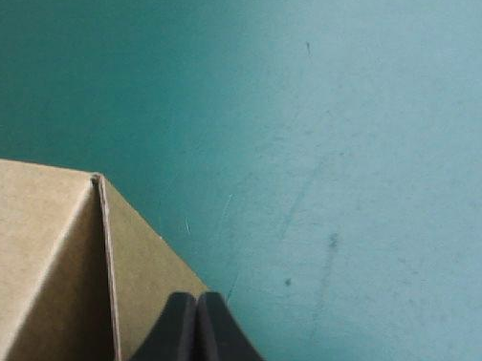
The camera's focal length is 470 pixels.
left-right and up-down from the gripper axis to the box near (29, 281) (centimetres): left by 4 / up by 2
